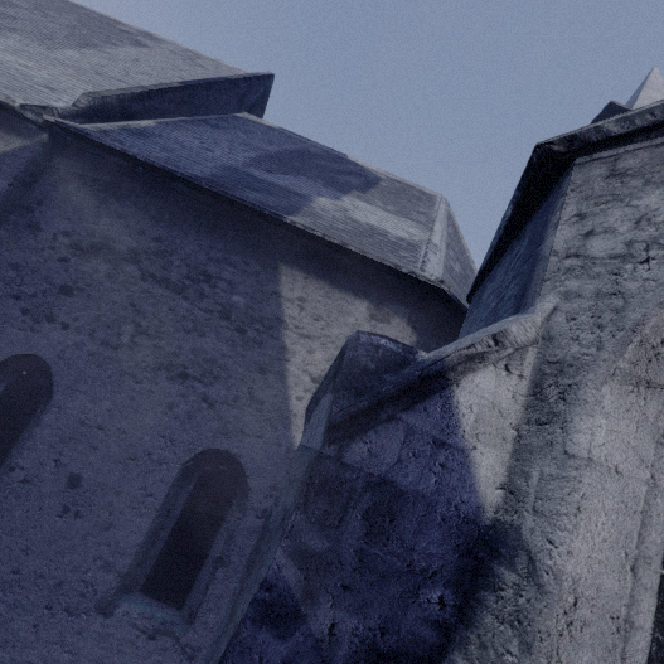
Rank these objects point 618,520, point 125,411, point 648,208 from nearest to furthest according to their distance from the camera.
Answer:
point 618,520 → point 648,208 → point 125,411

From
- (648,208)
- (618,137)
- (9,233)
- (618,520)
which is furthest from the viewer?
(9,233)

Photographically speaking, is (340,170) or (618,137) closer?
(618,137)

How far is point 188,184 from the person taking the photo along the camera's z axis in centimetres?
603

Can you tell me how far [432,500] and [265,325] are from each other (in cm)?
396

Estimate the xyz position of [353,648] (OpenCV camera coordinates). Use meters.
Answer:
(0.11, 1.62, 2.05)

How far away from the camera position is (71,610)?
4.77 meters

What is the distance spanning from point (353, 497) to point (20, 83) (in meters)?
8.22

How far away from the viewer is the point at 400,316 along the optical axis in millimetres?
5893

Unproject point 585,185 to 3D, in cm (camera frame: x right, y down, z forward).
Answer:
(190, -109, 295)

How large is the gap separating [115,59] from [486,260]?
366 inches

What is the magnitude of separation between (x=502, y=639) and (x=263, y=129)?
11108 mm

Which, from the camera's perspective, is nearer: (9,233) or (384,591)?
(384,591)

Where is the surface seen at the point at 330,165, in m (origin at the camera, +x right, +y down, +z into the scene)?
(-0.01, -3.94, 9.57)

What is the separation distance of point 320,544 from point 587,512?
4.58 ft

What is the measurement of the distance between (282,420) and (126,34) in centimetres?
1179

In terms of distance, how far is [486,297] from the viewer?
4.55 metres

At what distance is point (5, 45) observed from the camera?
25.3 ft

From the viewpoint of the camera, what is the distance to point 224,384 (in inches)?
218

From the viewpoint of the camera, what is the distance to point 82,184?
247 inches

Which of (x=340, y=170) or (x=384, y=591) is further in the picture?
(x=340, y=170)

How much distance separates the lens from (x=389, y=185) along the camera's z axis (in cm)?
983

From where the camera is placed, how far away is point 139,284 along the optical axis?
5884mm
